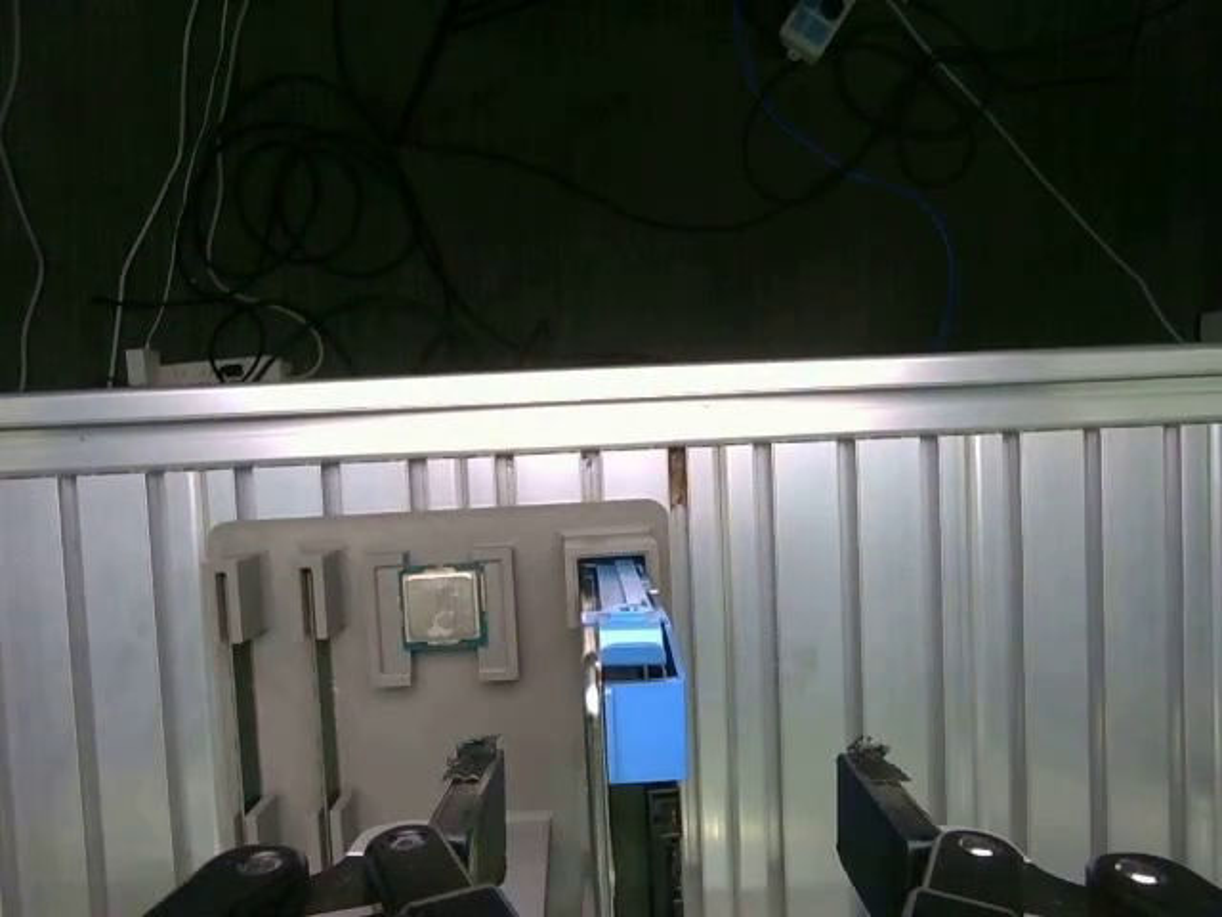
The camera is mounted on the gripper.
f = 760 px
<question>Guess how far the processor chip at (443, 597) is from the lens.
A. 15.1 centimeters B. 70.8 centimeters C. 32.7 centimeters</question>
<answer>C.</answer>
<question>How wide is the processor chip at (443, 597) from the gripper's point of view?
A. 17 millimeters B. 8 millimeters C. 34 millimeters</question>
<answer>C.</answer>
